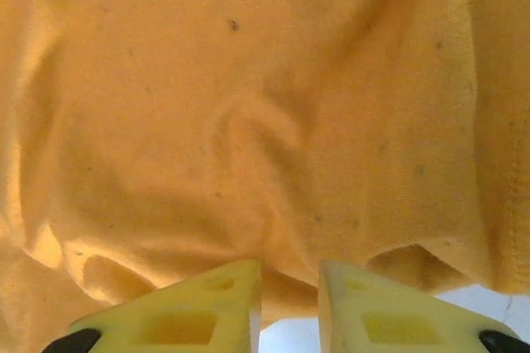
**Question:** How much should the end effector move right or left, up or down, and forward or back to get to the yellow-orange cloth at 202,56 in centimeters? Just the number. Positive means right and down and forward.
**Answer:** (-3.3, -1.7, 9.4)

